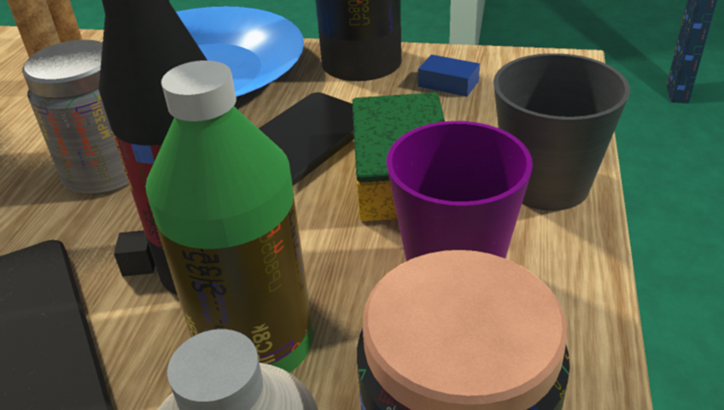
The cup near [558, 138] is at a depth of 44.2 centimetres.
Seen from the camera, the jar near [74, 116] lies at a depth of 48.4 centimetres.
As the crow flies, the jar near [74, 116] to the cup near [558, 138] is 32.1 centimetres.
